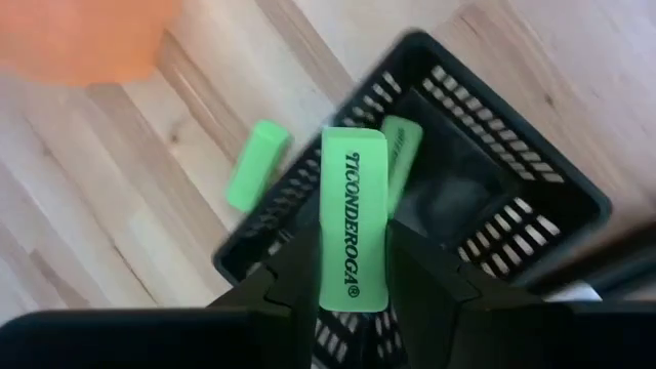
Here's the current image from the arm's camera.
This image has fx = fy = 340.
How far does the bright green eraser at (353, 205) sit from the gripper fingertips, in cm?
Roughly 1.4 centimeters
